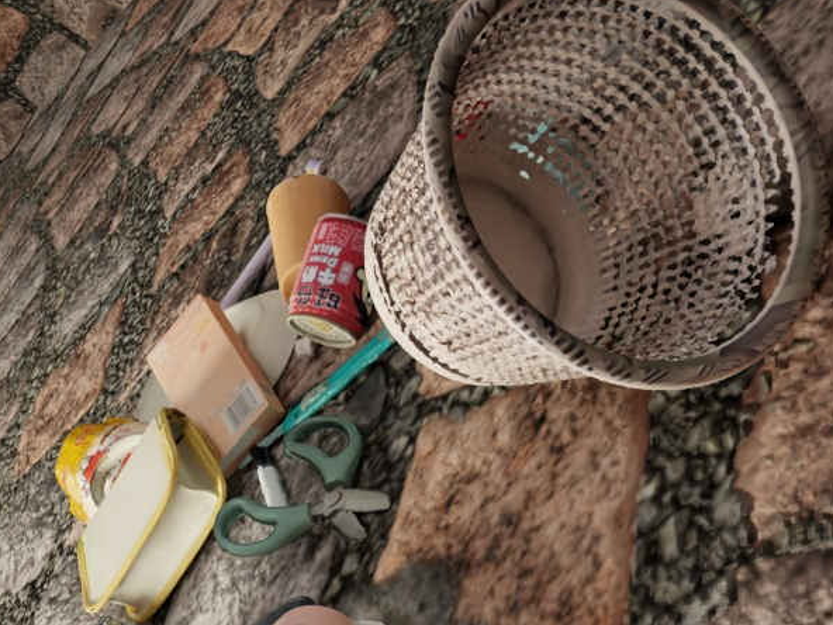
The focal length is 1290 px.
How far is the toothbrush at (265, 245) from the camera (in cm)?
132.7
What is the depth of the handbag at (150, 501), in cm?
112.2
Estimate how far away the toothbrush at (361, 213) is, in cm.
110.5
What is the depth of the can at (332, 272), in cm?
105.7
